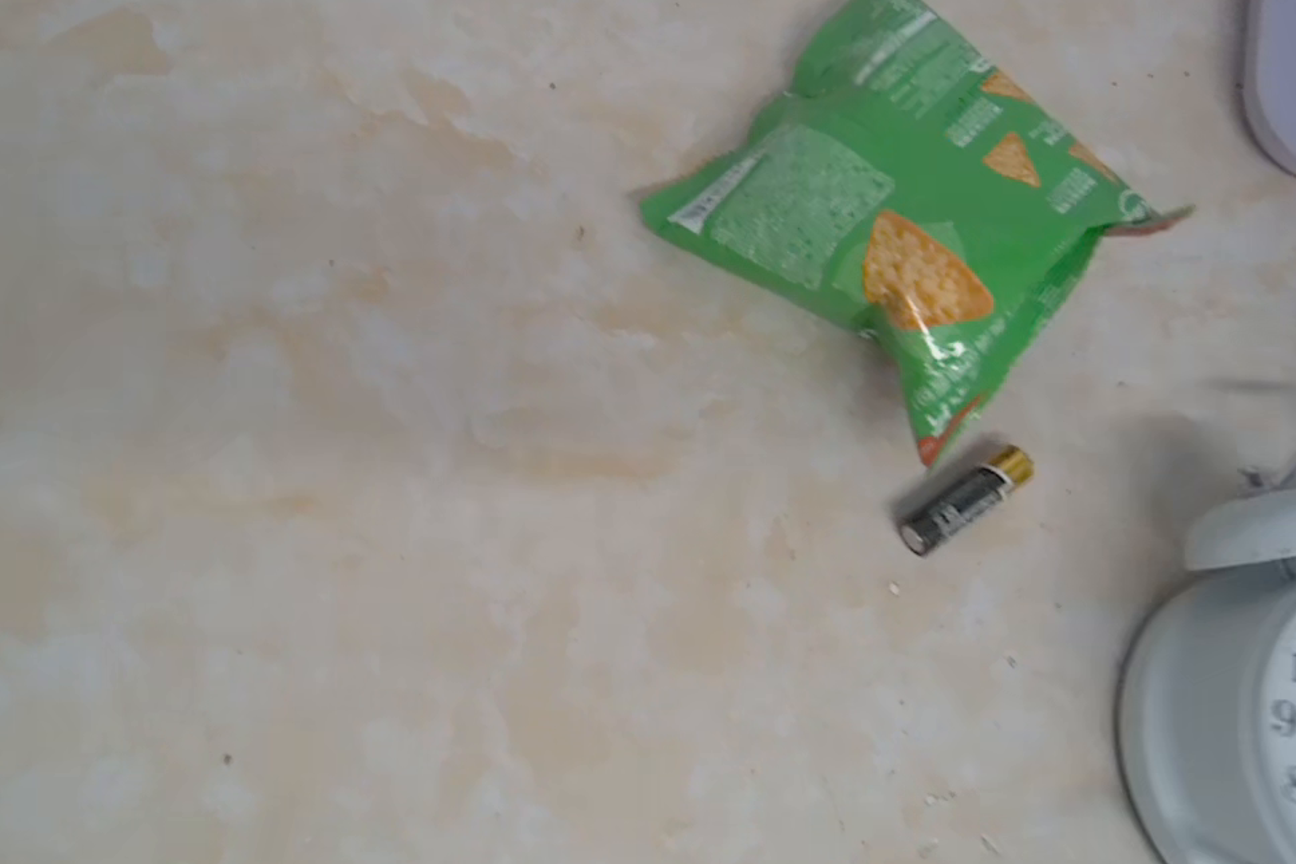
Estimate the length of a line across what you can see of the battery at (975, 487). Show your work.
Actual size ≈ 5.1 cm
Edges: (903, 539), (1024, 453)
Apparent size = √((1024 − 903)² + (539 − 453)²) = 148 px
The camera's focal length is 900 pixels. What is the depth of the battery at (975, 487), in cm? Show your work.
Distance from the camera = focal length × actual size / apparent size = 900 × 5.1 / 148 = 31.0 cm
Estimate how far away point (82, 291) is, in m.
0.29
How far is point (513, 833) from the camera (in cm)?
27.0
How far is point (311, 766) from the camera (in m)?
0.27
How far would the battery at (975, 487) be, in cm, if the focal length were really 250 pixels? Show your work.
Distance from the camera = focal length × actual size / apparent size = 250 × 5.1 / 148 = 8.6 cm
